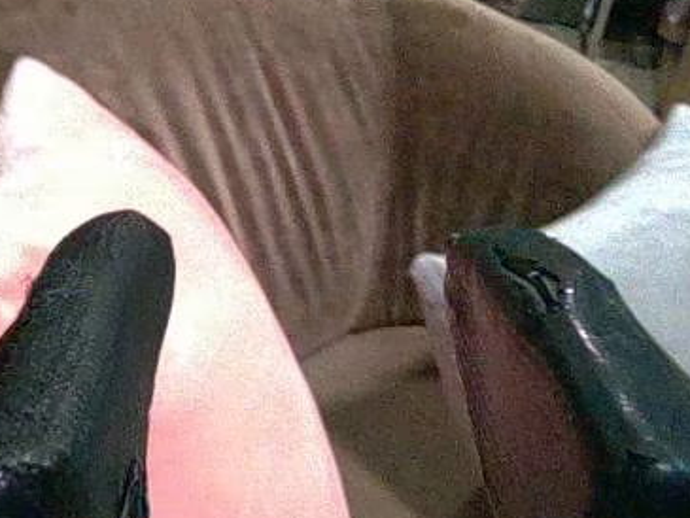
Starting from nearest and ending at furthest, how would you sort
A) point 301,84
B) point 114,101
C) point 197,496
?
1. point 197,496
2. point 114,101
3. point 301,84

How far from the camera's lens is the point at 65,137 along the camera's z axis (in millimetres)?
353

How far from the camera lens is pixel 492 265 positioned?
8.7 cm

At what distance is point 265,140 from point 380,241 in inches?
6.81

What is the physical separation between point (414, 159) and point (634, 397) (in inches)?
26.63

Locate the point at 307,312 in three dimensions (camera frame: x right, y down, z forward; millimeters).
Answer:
(-35, 48, 707)

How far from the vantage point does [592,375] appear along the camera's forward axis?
0.230 ft

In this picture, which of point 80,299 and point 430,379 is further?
point 430,379

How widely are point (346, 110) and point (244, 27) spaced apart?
0.124 m

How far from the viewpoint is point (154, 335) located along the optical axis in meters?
0.083

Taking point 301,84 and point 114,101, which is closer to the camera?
point 114,101

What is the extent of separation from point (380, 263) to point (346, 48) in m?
0.208

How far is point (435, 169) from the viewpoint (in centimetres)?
73.9

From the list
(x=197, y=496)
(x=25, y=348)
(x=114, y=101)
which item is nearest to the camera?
(x=25, y=348)

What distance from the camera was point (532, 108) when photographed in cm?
73.2

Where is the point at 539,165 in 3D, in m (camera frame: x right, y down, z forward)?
(0.179, -0.088, 0.739)

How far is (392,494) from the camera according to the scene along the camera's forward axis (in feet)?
1.955

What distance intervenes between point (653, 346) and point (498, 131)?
68.3 centimetres

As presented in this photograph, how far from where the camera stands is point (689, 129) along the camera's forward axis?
700 mm

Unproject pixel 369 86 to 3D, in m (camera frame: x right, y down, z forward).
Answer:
(0.022, -0.160, 0.710)

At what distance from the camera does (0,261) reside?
24.2cm
